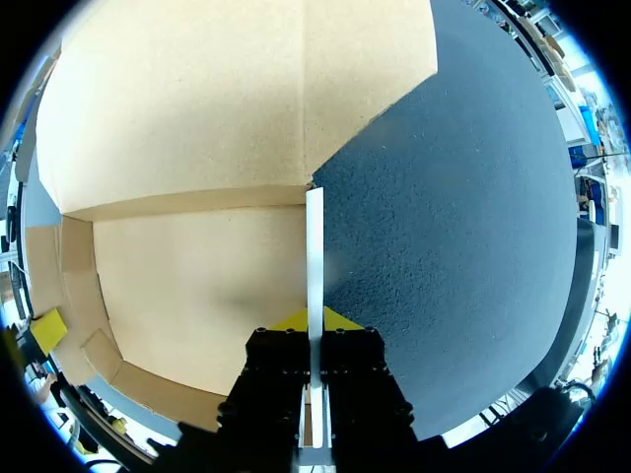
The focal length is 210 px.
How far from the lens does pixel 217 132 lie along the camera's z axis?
0.299 feet

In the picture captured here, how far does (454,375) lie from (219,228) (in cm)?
21.7

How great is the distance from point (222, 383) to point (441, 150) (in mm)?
217

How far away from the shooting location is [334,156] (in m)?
0.11

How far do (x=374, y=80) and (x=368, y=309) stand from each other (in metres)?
0.15

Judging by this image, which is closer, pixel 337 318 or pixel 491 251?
pixel 337 318

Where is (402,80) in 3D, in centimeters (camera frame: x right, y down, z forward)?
(5.9, -11.0, 10.6)

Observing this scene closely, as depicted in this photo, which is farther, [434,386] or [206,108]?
[434,386]

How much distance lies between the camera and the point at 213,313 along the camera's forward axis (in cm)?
10.5

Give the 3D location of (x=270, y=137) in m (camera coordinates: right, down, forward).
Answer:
(-0.025, -0.052, 0.097)

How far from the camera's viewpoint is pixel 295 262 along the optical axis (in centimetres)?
10.8

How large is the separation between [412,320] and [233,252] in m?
0.12

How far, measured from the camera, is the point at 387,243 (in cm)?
11.1

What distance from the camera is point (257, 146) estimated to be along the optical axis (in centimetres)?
9.6

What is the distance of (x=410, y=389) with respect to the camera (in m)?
0.12

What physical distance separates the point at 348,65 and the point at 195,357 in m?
0.22

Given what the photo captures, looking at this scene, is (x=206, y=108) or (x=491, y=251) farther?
(x=491, y=251)

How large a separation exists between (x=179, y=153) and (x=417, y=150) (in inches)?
5.43

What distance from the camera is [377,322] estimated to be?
0.374 ft

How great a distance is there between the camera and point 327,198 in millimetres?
108

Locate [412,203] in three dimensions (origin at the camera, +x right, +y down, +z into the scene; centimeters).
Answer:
(5.5, -1.9, 11.1)
